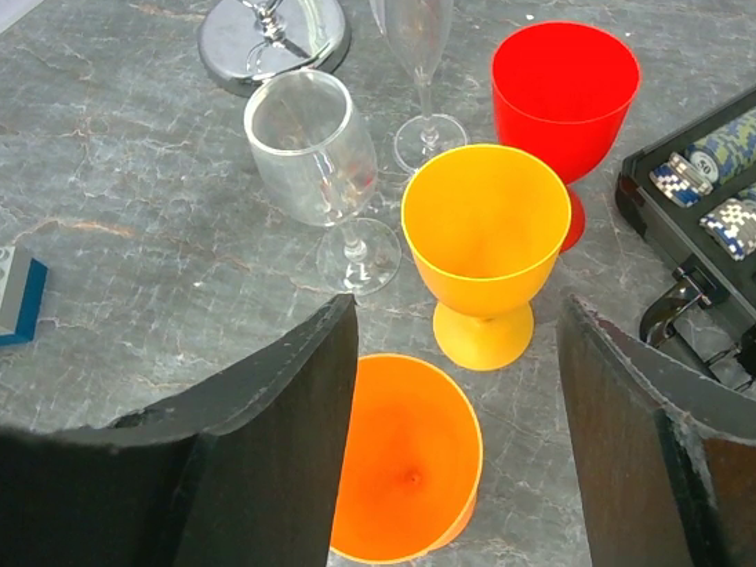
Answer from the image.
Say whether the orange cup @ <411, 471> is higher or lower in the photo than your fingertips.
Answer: Lower
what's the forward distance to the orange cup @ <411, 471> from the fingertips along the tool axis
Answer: 3.0 cm
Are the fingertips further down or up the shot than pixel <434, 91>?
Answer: Down
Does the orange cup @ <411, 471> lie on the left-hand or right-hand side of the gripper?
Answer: Left
